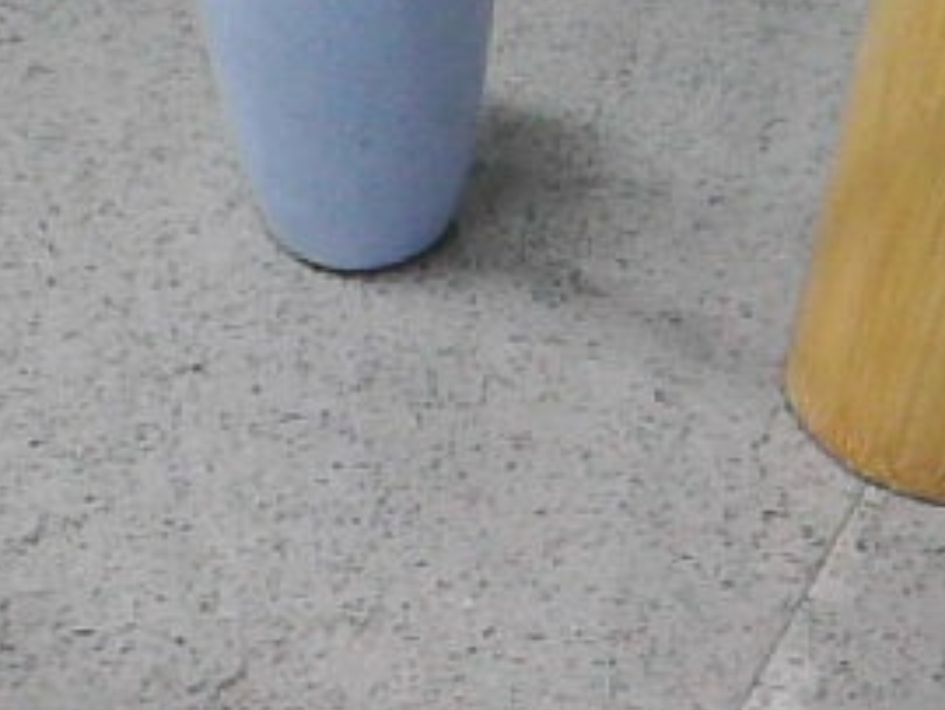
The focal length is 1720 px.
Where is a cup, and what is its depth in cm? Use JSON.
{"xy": [344, 43], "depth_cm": 40.1}
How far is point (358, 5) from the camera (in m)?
0.394
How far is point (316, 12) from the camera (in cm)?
39.4
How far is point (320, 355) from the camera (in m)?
0.451
